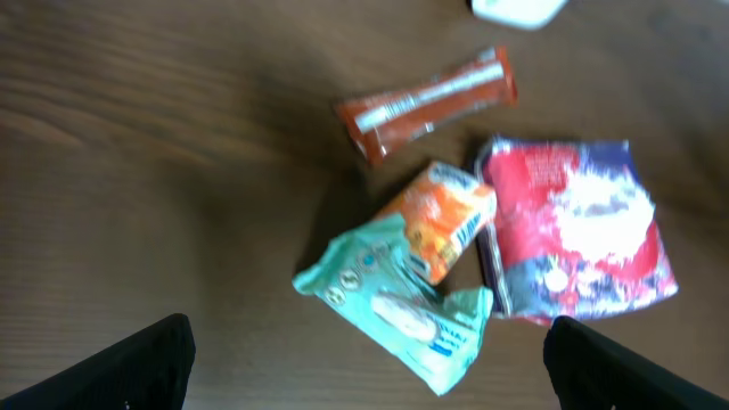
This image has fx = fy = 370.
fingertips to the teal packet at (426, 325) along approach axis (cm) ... 8.6
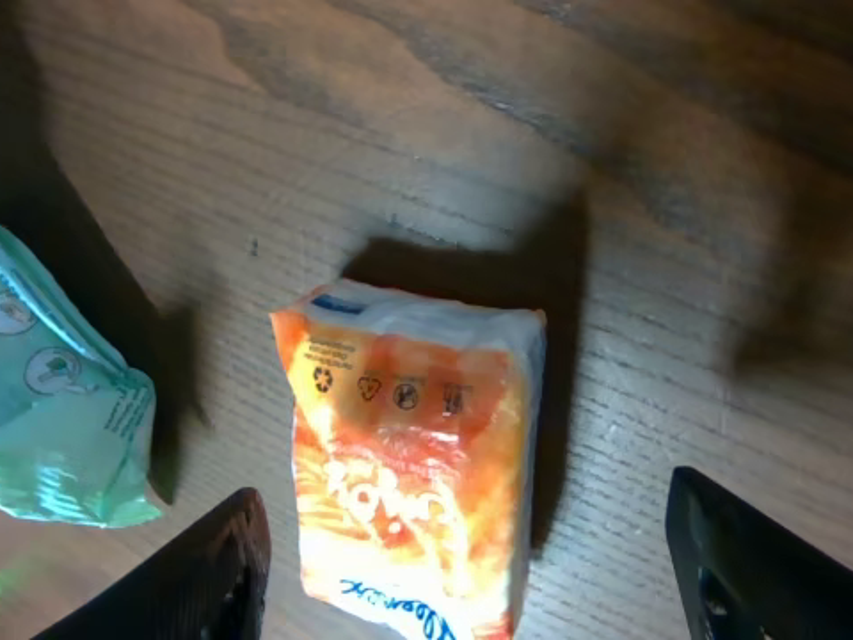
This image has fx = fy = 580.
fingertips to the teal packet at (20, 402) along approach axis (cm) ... 4.5
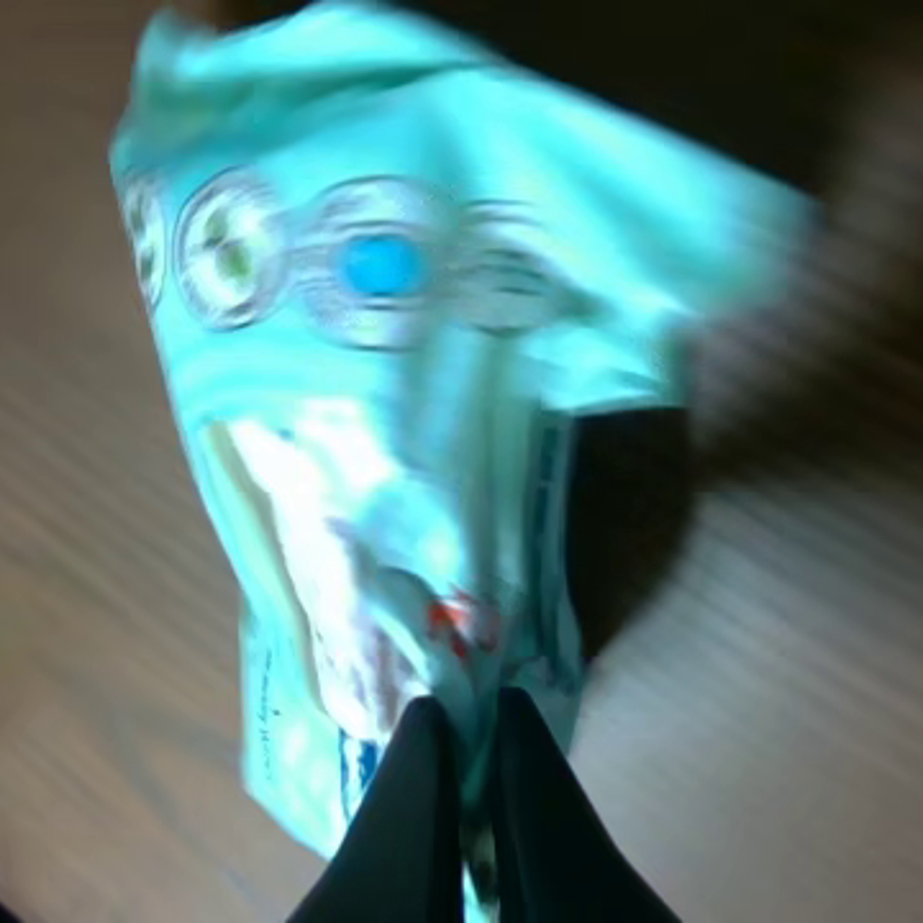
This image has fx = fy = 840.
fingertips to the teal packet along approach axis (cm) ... 1.7
